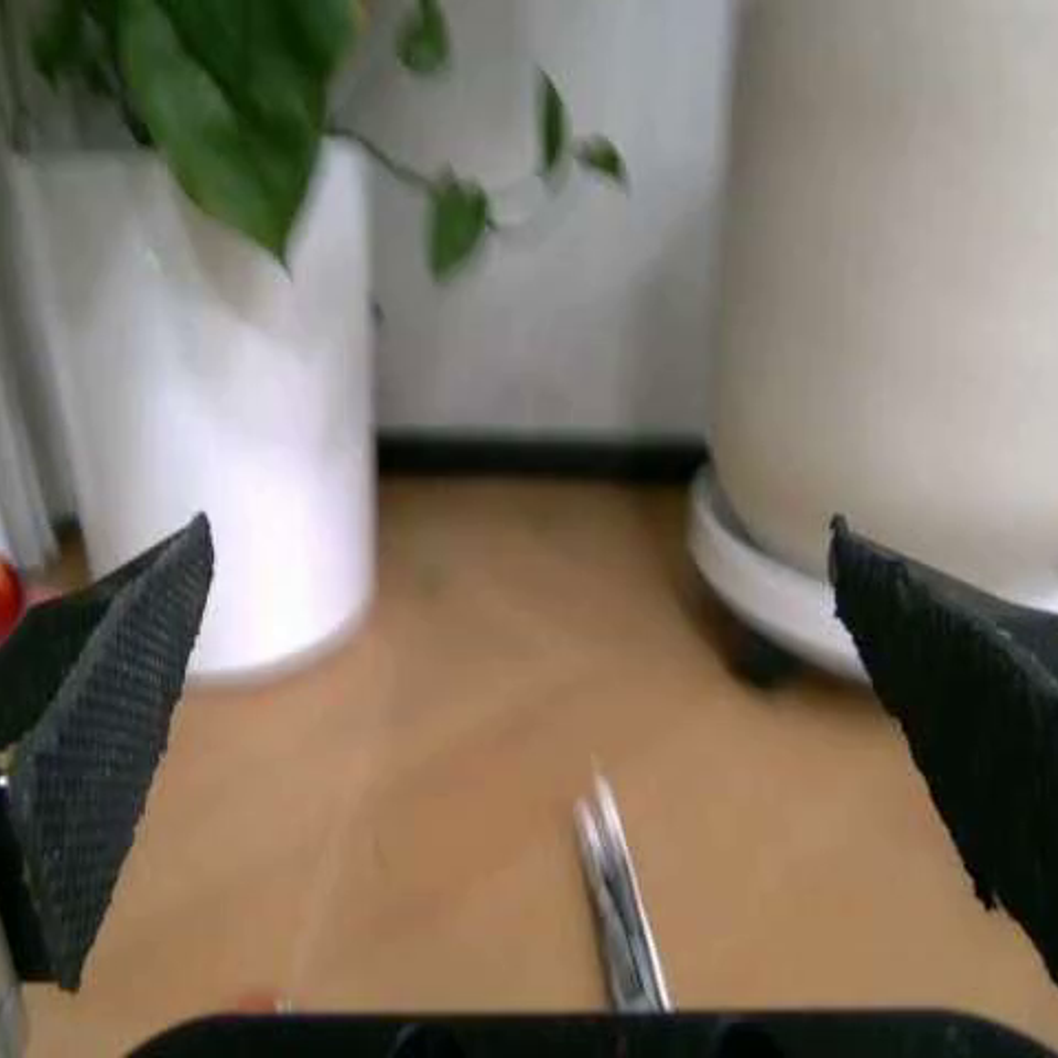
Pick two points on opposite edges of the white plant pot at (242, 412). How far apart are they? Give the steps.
Actual size ≈ 32.5 cm
Edges: (63, 418), (369, 409)
Apparent size = √((369 - 63)² + (418 - 409)²) = 306 px
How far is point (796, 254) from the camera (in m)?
0.64
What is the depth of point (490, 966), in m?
0.53
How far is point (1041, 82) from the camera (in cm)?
50.9
